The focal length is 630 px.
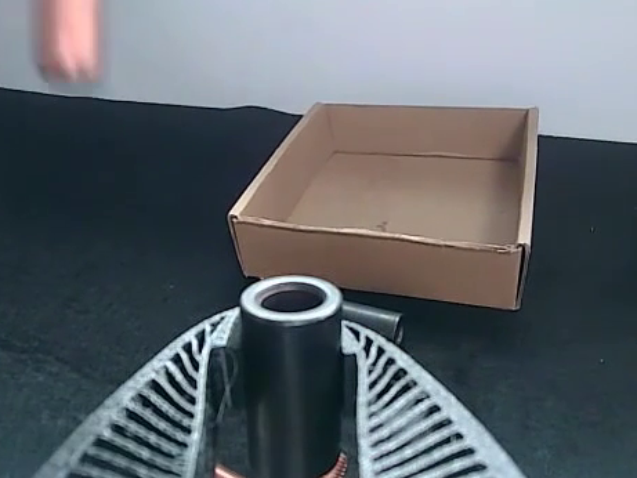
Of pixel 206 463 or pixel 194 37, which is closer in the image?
pixel 206 463

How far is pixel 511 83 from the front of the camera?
18.25 inches

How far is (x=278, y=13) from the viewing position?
20.21 inches

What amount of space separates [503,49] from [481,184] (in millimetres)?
104

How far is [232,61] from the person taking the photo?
0.562m

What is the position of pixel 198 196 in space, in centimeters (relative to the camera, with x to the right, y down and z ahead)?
(-9.0, -3.2, 46.9)

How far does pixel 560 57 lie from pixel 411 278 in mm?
218

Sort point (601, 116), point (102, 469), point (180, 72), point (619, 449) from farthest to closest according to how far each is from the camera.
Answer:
point (180, 72) → point (601, 116) → point (619, 449) → point (102, 469)

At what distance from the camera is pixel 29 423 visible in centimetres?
30.1

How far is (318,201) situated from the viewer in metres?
0.440

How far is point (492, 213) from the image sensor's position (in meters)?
0.398

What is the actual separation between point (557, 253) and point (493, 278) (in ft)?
0.235

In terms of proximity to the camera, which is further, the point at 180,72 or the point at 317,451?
the point at 180,72

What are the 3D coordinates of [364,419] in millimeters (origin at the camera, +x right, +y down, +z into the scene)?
(7, 29, 102)

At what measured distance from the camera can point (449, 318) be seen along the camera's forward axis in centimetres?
32.5

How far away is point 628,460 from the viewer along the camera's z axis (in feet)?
0.811

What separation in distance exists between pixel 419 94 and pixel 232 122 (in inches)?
7.05

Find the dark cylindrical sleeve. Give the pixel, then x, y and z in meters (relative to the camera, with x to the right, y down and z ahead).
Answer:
(289, 383), at (-0.005, 0.027, 0.118)
